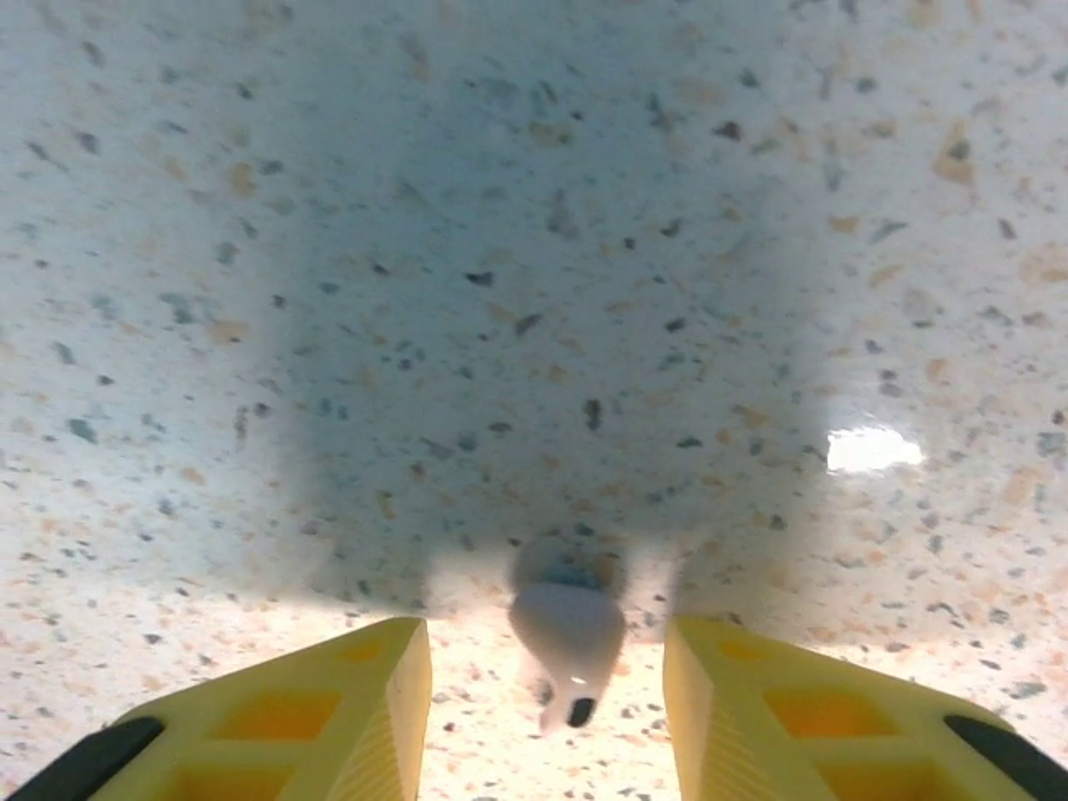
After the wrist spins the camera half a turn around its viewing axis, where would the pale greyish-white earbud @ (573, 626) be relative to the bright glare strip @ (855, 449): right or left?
Right

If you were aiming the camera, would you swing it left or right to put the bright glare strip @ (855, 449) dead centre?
Right

